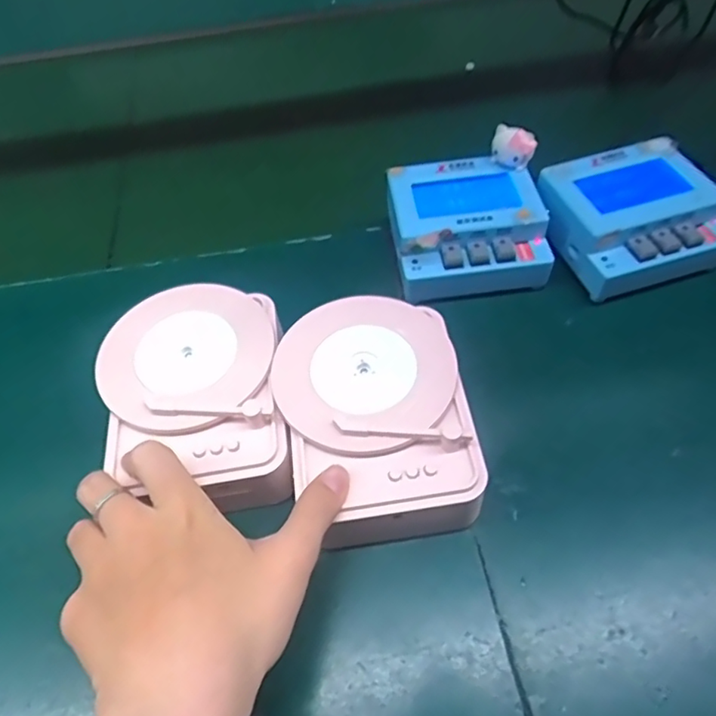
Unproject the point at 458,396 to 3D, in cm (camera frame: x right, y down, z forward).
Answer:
(5.5, 2.1, 30.6)

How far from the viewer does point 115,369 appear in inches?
12.60

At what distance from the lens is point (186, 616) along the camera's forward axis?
0.205 m

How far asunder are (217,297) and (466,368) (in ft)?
0.760

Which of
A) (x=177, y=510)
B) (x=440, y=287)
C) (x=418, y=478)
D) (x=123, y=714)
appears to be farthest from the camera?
(x=440, y=287)

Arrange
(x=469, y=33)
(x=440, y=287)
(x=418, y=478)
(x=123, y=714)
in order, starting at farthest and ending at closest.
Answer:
(x=469, y=33), (x=440, y=287), (x=418, y=478), (x=123, y=714)

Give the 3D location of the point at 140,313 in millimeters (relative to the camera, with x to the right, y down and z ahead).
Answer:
(-131, -27, 340)

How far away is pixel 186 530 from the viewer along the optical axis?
0.807 feet

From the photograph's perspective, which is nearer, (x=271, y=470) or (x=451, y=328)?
(x=271, y=470)

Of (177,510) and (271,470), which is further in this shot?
(271,470)

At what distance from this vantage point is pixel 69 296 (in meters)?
0.444

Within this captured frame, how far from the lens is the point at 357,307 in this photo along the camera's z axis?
1.110 ft

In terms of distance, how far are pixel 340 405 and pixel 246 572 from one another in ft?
0.344

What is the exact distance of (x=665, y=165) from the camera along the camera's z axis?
1.309 feet

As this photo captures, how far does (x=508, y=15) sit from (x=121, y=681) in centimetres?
80.0

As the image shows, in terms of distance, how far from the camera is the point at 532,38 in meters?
0.673

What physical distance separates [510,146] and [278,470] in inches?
10.69

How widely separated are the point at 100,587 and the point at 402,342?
0.623 ft

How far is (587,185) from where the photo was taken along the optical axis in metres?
0.393

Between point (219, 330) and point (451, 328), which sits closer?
point (219, 330)

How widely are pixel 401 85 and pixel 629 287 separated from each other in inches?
15.40

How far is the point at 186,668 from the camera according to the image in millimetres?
192

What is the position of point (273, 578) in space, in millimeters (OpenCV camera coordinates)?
(-34, 89, 227)
